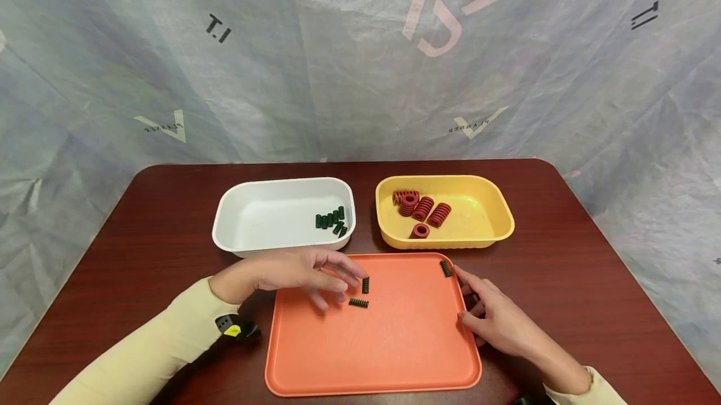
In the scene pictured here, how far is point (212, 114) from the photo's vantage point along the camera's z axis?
0.496 m

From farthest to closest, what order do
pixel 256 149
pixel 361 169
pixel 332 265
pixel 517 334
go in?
pixel 361 169
pixel 256 149
pixel 332 265
pixel 517 334

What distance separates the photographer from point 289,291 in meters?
0.443

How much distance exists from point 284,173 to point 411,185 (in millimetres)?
299

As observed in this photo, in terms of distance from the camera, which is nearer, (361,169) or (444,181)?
(444,181)

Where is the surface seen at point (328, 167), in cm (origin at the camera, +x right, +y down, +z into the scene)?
(-7.5, -9.6, 65.6)

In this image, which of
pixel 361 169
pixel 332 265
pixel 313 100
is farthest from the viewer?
pixel 361 169

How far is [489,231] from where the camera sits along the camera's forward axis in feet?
1.704

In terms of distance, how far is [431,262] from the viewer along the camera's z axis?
1.571 feet

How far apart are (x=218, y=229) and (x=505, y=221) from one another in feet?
1.687

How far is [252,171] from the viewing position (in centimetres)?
63.7

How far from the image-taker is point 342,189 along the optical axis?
559 mm

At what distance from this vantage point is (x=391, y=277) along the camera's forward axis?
45.8 cm

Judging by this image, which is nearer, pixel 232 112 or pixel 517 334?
pixel 517 334

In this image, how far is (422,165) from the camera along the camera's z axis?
2.224 ft

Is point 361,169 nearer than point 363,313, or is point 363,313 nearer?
point 363,313

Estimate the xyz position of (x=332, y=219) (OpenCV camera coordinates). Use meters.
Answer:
(-0.055, 0.038, 0.534)

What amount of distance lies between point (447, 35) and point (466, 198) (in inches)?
13.28

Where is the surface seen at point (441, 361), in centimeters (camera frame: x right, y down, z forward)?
(11.8, 25.5, 38.4)

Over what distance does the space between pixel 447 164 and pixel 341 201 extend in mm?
301

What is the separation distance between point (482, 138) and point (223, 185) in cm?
59.6

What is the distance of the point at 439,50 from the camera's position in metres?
0.390

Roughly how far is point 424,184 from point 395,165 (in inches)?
5.15
